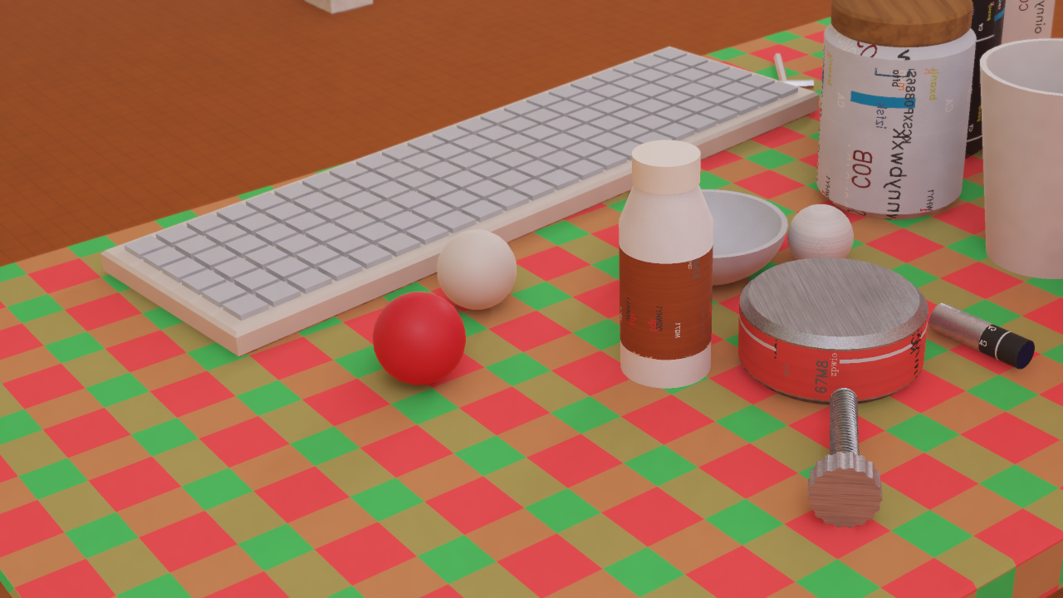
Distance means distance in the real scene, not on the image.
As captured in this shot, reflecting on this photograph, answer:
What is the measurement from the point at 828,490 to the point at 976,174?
14.35 inches

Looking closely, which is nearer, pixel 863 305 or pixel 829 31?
pixel 863 305

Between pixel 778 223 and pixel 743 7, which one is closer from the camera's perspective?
pixel 778 223

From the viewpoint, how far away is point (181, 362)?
2.584 feet

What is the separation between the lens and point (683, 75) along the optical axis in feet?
3.474

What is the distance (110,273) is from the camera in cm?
86.8

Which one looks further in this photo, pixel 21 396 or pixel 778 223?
pixel 778 223

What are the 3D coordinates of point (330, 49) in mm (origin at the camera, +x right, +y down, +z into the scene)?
(-375, -465, 3060)

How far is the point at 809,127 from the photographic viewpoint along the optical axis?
1.018 meters

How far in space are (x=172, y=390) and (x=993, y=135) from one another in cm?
41.7

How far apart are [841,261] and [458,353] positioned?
18.8 centimetres

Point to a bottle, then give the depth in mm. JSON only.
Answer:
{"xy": [665, 268], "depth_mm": 722}

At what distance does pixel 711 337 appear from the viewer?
75.8cm

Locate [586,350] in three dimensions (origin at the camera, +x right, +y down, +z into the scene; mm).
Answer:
(26, 25, 784)

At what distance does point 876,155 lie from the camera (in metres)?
0.877

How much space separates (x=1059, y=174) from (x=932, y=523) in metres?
0.229

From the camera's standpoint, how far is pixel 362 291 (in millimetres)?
827

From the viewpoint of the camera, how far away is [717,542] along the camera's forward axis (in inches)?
25.45

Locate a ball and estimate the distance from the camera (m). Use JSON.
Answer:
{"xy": [418, 338], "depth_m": 0.735}
